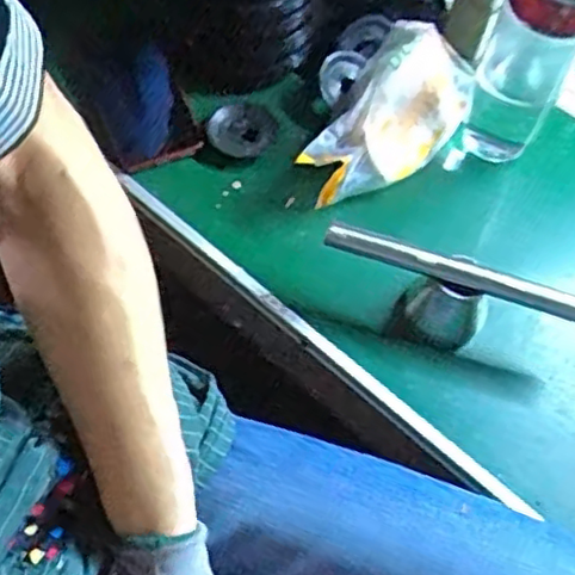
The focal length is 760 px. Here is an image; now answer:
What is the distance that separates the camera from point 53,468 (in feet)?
1.296

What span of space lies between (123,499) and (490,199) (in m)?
0.418

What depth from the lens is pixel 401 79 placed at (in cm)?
64.9

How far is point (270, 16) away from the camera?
2.197 ft

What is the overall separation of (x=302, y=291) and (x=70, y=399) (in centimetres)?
26.8

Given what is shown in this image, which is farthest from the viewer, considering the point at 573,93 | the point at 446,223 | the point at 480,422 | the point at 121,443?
the point at 573,93

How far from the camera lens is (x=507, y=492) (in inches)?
21.11

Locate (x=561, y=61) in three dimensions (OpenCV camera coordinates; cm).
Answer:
(20.2, -16.6, 58.9)

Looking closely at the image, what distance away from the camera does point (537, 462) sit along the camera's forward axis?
0.549 m

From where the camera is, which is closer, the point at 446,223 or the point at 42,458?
the point at 42,458

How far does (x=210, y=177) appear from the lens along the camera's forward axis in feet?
2.154

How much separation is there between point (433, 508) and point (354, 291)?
209mm

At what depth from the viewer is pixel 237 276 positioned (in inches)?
23.81

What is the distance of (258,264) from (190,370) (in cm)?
13.5

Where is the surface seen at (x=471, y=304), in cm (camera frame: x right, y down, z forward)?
(13.2, 1.3, 55.5)

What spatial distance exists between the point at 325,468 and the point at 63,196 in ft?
0.763

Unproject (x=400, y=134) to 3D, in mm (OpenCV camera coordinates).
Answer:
(90, -122, 628)

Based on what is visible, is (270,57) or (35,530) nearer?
(35,530)

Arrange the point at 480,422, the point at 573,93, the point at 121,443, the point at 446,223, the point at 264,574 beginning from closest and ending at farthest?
1. the point at 121,443
2. the point at 264,574
3. the point at 480,422
4. the point at 446,223
5. the point at 573,93

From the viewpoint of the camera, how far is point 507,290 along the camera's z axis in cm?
54.6

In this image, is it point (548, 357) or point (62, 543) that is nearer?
point (62, 543)

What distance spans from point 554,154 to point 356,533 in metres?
0.411

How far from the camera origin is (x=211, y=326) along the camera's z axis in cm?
74.6
